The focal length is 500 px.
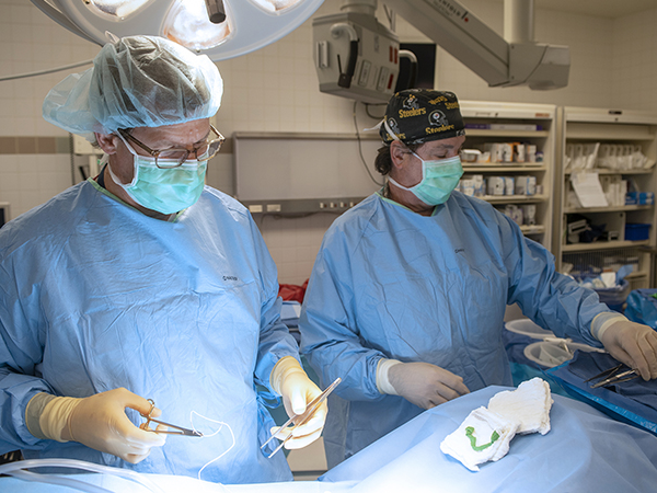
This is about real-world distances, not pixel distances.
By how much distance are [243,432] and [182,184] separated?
58 centimetres

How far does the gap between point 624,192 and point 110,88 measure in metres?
4.83

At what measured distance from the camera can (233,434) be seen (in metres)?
1.12

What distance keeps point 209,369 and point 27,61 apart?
11.9 ft

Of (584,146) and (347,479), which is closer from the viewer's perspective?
(347,479)

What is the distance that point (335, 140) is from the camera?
436cm

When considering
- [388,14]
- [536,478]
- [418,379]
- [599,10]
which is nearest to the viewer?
[536,478]

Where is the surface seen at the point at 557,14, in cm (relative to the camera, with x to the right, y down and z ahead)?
(233, -235, 500)

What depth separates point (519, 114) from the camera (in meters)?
4.10

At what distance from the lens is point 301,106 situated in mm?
4362

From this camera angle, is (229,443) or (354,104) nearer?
(229,443)

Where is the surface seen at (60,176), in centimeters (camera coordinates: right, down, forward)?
(-204, -53, 389)

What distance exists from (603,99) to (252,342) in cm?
552

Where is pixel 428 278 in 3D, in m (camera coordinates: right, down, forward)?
(0.31, 0.10, 1.54)

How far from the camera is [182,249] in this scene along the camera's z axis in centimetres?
117

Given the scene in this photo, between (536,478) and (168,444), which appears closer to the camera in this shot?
(536,478)

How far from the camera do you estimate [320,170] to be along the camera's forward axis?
4341 millimetres

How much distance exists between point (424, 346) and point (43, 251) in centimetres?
101

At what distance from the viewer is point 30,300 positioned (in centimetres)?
104

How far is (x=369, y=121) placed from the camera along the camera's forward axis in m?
4.53

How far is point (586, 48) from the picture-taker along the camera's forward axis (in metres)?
5.18

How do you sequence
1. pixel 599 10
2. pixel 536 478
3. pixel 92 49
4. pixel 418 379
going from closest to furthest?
pixel 536 478 < pixel 418 379 < pixel 92 49 < pixel 599 10

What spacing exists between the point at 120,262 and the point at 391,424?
36.7 inches
